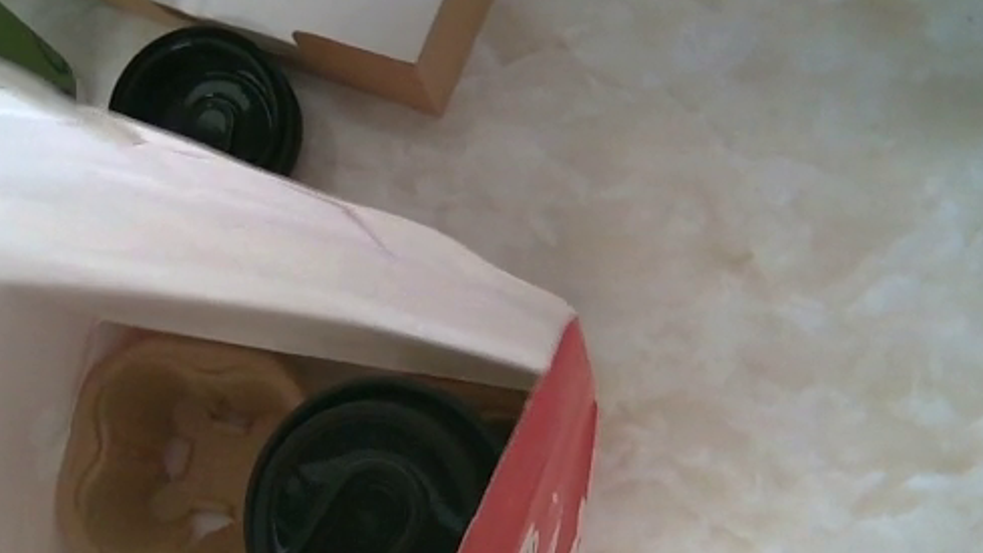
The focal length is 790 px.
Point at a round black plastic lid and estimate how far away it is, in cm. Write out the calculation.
Location: (204, 85)
Endpoints: (135, 57), (302, 121)
Span in pixels = √((302 - 135)² + (121 - 57)²) = 179 px
Actual span ≈ 8.6 cm
Distance = focal length · actual span / span in pixels = 790 · 8.6 / 179 = 38.0 cm
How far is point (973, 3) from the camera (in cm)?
33.9
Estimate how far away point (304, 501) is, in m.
0.250
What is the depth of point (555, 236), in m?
0.361
